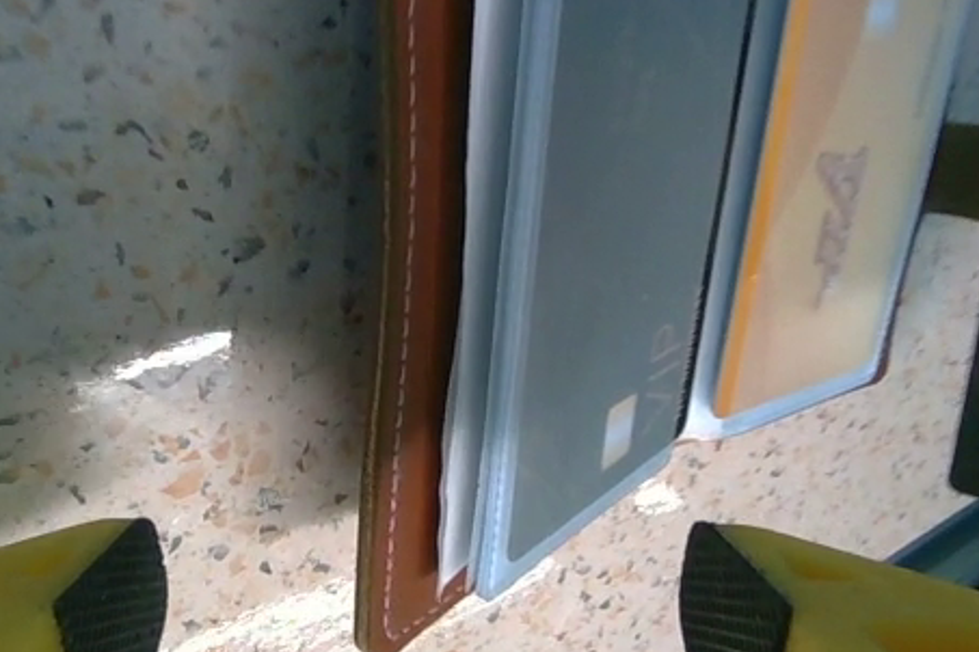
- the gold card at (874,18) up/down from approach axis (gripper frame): 4.4 centimetres up
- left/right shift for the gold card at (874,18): 7.8 centimetres to the right
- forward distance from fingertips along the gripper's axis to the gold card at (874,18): 8.2 centimetres
